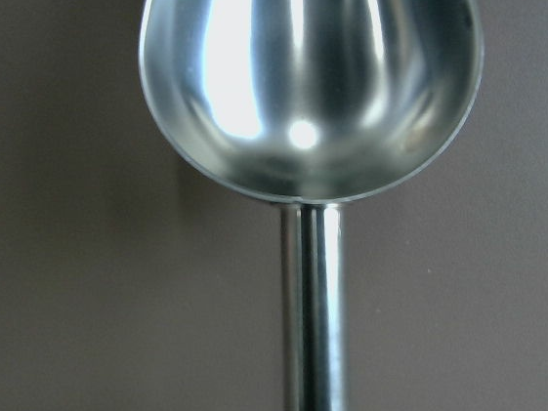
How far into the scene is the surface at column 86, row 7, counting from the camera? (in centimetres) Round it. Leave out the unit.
19
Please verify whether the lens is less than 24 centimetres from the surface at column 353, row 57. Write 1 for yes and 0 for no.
1
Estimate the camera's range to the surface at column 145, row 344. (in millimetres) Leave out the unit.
205
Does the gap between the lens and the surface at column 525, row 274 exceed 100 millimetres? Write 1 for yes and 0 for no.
1
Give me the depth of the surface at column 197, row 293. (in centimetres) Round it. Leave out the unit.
20
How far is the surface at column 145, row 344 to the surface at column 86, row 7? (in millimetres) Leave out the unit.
148
